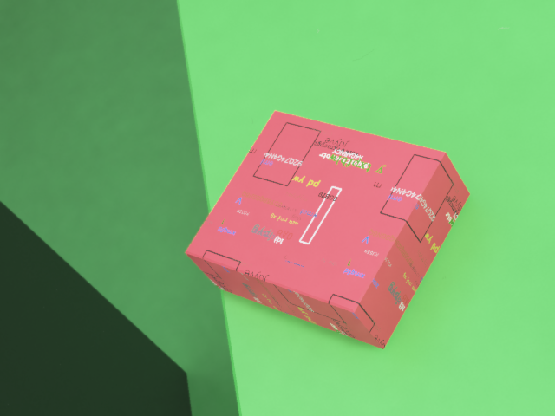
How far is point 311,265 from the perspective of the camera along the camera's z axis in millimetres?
527

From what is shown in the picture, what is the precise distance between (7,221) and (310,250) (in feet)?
2.47

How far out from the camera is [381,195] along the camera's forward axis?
0.53m

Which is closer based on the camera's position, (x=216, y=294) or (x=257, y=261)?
(x=257, y=261)

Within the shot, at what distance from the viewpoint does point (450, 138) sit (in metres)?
0.58

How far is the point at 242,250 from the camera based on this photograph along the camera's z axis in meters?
0.55

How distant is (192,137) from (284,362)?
3.929ft

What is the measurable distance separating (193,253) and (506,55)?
17.0 cm

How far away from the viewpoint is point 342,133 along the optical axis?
1.835 feet

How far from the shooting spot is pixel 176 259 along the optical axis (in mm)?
1618

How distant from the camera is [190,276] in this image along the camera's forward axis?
1.59 meters

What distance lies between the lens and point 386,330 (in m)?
0.53

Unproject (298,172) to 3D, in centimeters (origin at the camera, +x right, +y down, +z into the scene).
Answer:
(0.9, -1.6, 55.8)

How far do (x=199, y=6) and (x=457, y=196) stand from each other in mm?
225

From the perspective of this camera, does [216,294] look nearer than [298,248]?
No

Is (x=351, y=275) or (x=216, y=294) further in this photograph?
(x=216, y=294)

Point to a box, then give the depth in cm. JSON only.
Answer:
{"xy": [330, 225], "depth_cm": 53.4}

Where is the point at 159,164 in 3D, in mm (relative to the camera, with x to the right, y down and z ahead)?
(-158, -59, 1727)
